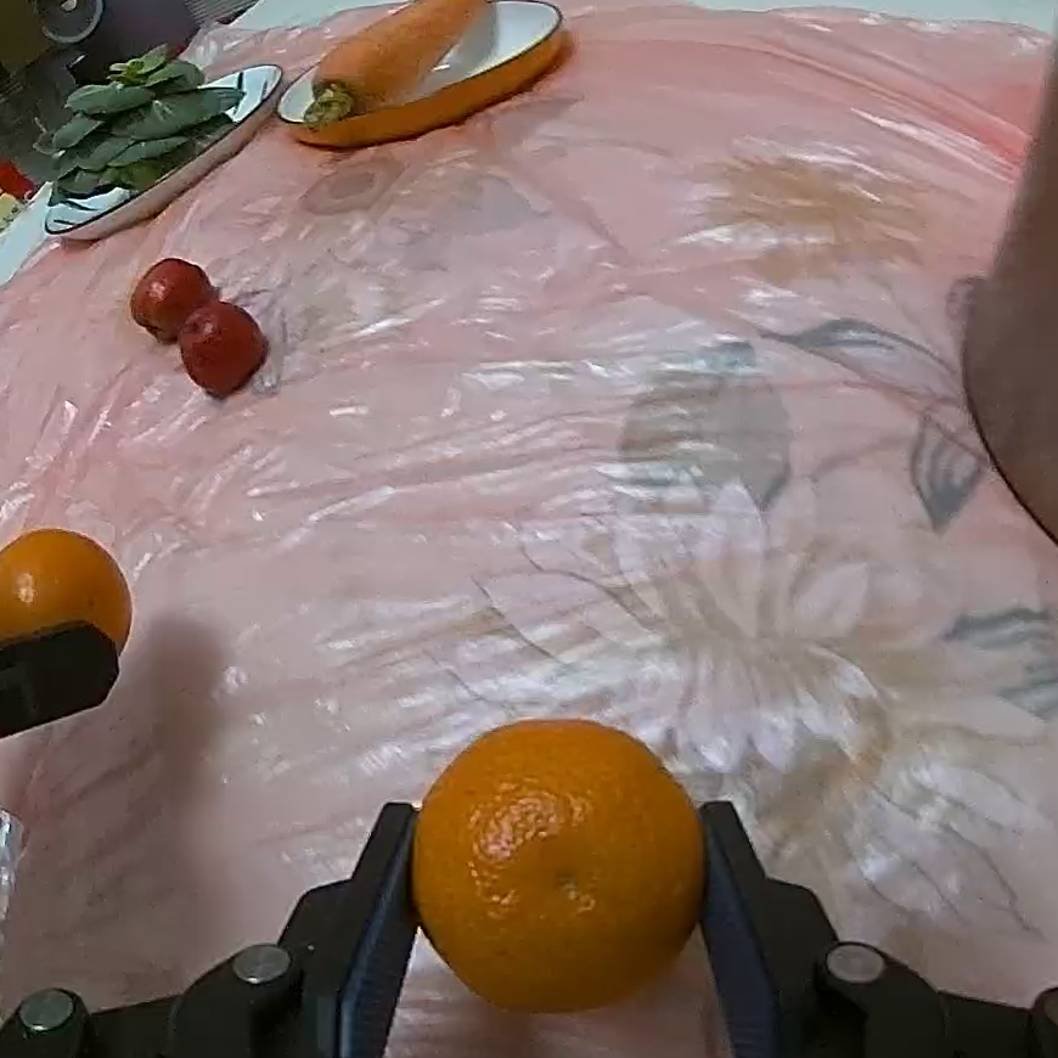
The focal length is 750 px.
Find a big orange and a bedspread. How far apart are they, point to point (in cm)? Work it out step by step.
Big orange: at (561, 866), depth: about 9.4 cm
Bedspread: at (614, 427), depth: about 19.6 cm
Gap in the image plane: about 8.6 cm
Depth gap = 19.6 - 9.4 = 10.2 cm
Total distance = sqrt(gap in the image plane^2 + depth gap^2) = sqrt(8.6^2 + 10.2^2) = 13.3 cm
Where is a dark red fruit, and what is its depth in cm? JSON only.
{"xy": [223, 345], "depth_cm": 23.9}
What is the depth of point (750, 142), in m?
0.243
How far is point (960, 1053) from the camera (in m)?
0.065
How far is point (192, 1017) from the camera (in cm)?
6.7
